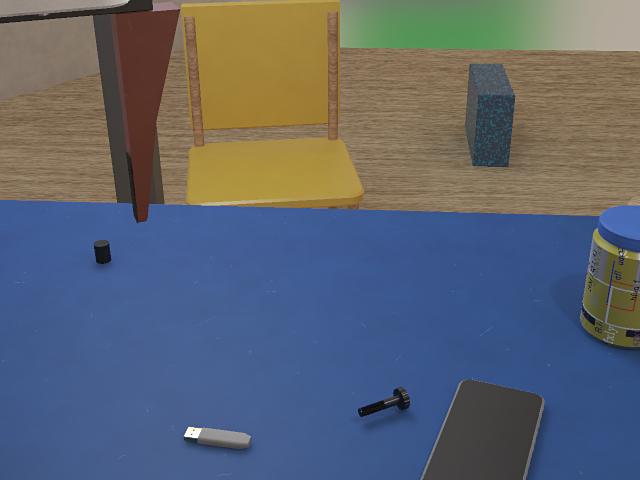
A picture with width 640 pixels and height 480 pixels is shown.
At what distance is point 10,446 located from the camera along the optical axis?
683 mm

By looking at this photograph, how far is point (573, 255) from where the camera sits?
96.4cm

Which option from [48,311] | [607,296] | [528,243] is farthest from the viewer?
[528,243]

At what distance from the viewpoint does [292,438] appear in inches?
27.11

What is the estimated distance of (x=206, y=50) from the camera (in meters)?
2.253

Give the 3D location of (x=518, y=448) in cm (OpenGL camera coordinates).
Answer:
(15.7, -16.4, -66.3)

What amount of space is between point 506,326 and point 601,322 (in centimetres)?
9.0

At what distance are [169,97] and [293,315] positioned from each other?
3.596m

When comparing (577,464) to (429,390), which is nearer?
(577,464)

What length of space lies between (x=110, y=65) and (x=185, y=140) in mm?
1319

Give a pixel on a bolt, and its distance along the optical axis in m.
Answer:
(395, 400), 0.712 m

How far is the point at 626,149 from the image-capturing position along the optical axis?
11.736ft

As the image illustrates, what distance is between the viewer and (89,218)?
1063mm

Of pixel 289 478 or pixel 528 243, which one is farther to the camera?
pixel 528 243

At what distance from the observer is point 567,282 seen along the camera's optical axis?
35.82 inches

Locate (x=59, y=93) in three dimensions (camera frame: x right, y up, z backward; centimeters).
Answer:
(-135.1, 76.0, -435.9)

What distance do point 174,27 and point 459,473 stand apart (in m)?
0.413

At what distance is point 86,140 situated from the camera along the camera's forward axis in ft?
12.252
